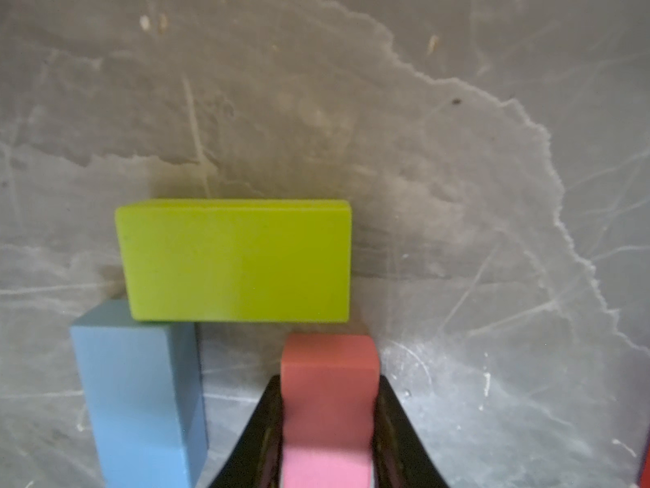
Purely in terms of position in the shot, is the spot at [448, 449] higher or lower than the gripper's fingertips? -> The spot at [448, 449] is lower in the shot.
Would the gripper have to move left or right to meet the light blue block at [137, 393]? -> The light blue block at [137, 393]? left.
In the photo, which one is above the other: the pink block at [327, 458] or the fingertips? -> In the photo, the fingertips are above the pink block at [327, 458].
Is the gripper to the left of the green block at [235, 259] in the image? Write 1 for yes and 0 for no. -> 0
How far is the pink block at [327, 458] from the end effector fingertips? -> The fingertips are 1.8 cm from the pink block at [327, 458].
